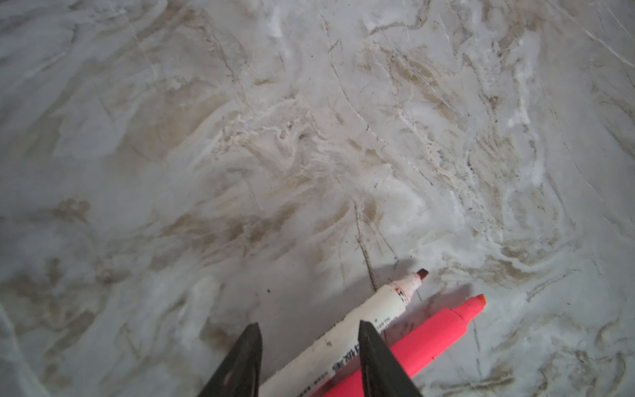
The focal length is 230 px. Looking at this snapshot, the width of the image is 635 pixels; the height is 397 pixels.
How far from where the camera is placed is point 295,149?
0.14m

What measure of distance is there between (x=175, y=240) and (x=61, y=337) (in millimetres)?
56

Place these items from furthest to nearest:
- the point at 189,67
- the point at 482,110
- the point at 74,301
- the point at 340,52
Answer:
1. the point at 482,110
2. the point at 340,52
3. the point at 189,67
4. the point at 74,301

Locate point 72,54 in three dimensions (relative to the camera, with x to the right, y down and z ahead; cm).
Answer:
(-12.7, -7.0, 11.8)

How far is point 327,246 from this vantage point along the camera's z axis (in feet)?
0.42

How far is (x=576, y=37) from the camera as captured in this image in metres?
0.23

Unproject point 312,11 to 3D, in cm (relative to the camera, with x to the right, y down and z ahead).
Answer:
(-0.3, -11.9, 16.1)

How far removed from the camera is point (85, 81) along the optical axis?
0.382 feet

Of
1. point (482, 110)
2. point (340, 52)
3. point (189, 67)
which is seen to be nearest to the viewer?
point (189, 67)

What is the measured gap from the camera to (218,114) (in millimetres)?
129

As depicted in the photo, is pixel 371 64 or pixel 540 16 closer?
pixel 371 64

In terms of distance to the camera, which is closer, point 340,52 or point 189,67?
point 189,67

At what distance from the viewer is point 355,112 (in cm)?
15.2

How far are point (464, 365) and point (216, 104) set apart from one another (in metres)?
0.20

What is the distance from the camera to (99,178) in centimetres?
10.8

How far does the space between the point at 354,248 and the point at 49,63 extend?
0.595ft

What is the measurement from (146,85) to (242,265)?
104mm

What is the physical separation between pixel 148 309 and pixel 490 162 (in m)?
0.23

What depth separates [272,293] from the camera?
115 mm

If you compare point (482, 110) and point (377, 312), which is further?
point (482, 110)

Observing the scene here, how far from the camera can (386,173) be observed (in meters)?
0.15

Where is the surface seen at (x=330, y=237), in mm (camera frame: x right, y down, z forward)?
(7, 21, 129)

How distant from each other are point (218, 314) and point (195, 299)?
13 mm
